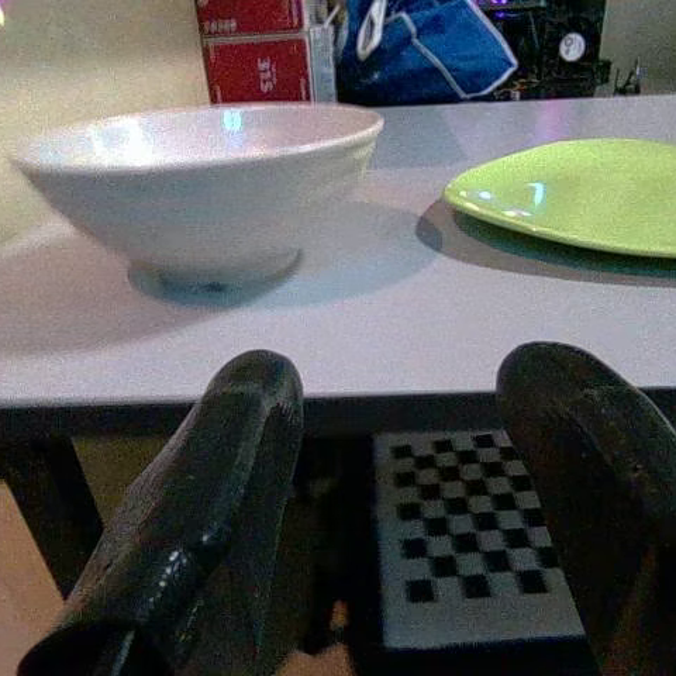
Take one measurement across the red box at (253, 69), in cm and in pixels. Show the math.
Actual size ≈ 15.3 cm
Opposite edges: (207, 72), (308, 67)
Size in pixels = √((308 - 207)² + (72 - 67)²) = 101 px
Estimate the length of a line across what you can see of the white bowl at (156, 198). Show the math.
Actual size ≈ 11.8 cm
Opposite edges: (48, 202), (349, 191)
Size in pixels = √((349 - 48)² + (202 - 191)²) = 301 px
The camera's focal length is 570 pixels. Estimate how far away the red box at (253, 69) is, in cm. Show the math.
Distance from the camera = focal length · actual size / size in pixels = 570 · 15.3 / 101 = 86.3 cm
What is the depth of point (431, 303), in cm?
24.4
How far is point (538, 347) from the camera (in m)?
0.09
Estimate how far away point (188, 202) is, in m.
0.20
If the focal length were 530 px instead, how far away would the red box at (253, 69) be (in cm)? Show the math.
Distance from the camera = focal length · actual size / size in pixels = 530 · 15.3 / 101 = 80.3 cm
